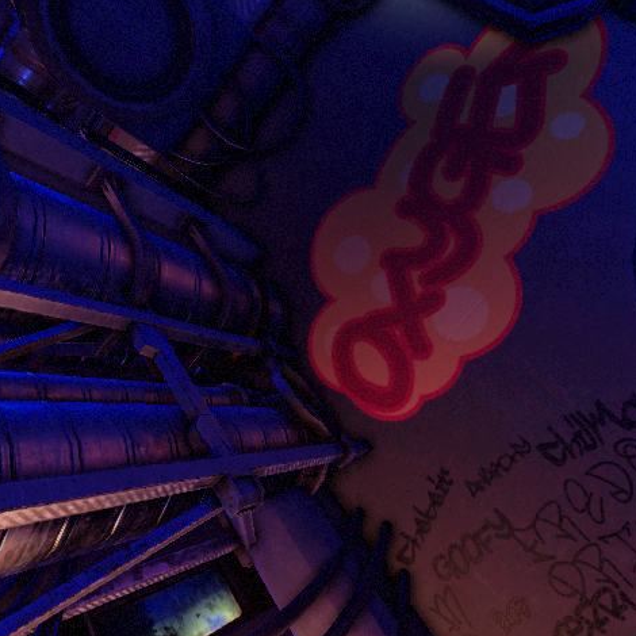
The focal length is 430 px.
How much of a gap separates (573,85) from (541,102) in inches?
17.8

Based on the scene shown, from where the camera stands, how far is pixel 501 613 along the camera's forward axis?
559cm

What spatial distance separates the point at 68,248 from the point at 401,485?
5528 mm

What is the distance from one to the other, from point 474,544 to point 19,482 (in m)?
5.70

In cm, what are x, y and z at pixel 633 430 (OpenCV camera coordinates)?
(409, 147, 528)

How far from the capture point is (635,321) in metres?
5.53

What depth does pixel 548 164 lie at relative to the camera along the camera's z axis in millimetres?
6524

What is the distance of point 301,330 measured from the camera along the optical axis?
8.18 meters

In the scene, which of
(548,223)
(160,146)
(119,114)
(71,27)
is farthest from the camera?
(160,146)

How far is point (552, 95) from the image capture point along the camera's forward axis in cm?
671

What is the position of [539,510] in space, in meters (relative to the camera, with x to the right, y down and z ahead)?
(3.05, 2.66, 5.62)

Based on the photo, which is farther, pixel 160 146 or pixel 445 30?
pixel 160 146

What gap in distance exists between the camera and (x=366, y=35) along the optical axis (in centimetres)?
878

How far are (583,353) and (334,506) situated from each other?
4.42 meters

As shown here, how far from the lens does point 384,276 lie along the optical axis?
24.7ft

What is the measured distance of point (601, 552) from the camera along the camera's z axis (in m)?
5.18

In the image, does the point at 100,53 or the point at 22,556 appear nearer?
the point at 22,556

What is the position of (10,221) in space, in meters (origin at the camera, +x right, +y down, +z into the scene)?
(-2.74, -0.85, 4.12)

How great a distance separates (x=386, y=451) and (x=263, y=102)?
7.69m

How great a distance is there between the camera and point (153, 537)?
3685 millimetres

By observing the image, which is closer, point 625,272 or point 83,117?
point 625,272

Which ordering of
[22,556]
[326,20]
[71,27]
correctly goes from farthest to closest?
[326,20] → [71,27] → [22,556]

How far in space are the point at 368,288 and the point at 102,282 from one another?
4.19m
